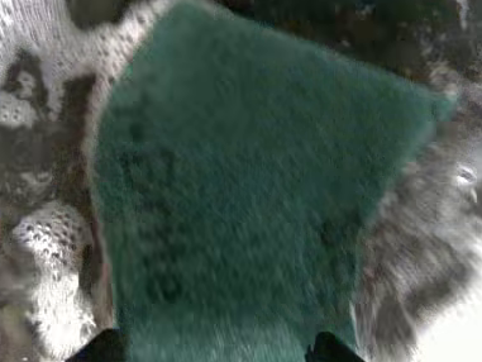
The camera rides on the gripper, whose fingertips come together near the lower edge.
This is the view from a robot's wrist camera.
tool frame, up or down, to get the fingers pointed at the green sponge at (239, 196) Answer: up
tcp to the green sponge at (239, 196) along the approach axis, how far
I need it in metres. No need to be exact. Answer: 0.02
